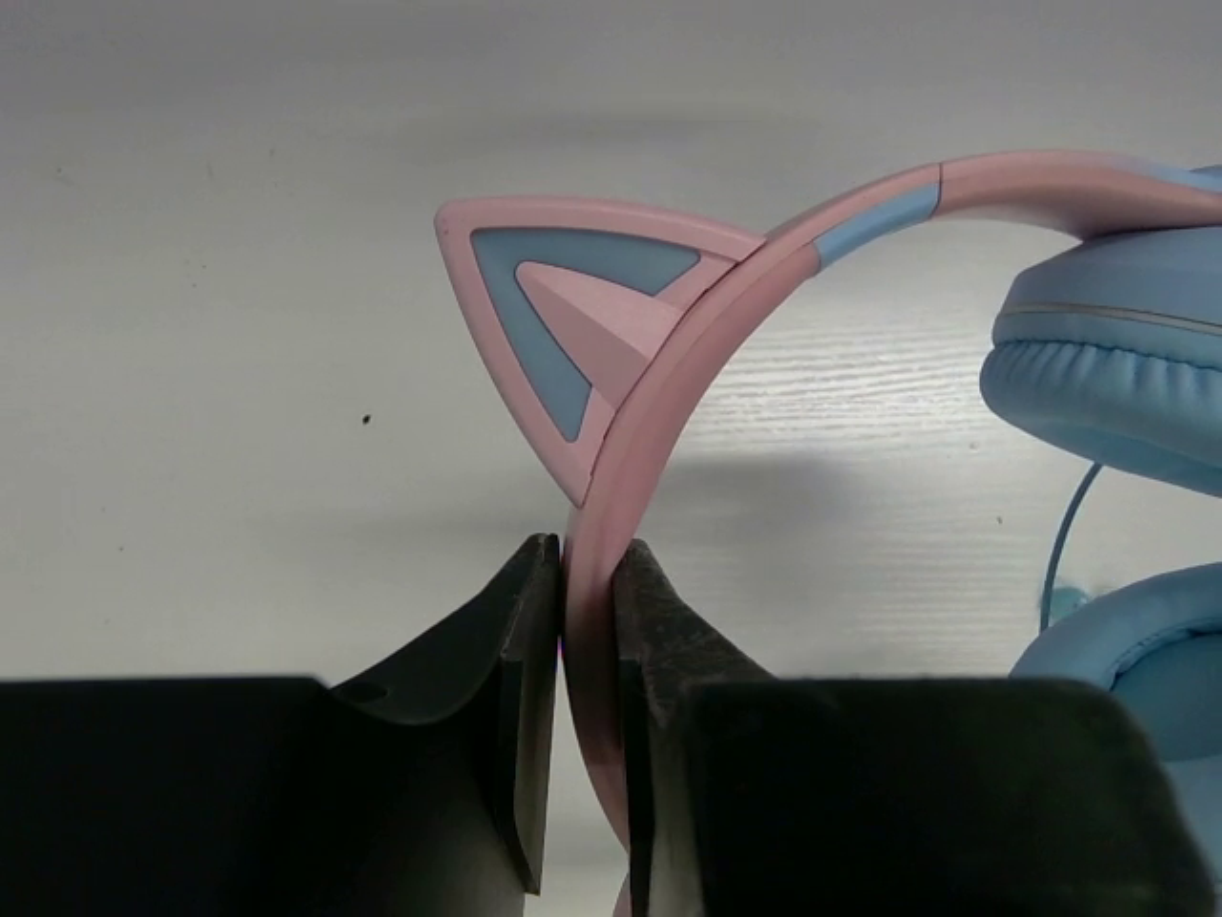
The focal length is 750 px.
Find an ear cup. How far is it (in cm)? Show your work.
Location: (1104, 362)
Opposite edges: (1100, 239), (1100, 463)
Size in the image = 463 − 239 = 224 px
Physical size ≈ 4.2 cm
Depth = focal length × physical size / size in the image = 750 × 4.2 / 224 = 14.1 cm
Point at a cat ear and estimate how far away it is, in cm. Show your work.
Location: (569, 287)
Opposite edges: (441, 212), (651, 359)
Size in the image = √((651 − 441)² + (359 − 212)²) = 256 px
Physical size ≈ 4.2 cm
Depth = focal length × physical size / size in the image = 750 × 4.2 / 256 = 12.3 cm
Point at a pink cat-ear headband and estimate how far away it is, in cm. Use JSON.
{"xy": [608, 310], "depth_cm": 12.3}
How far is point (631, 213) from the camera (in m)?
0.12
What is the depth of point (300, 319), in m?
0.34
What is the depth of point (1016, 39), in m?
0.35
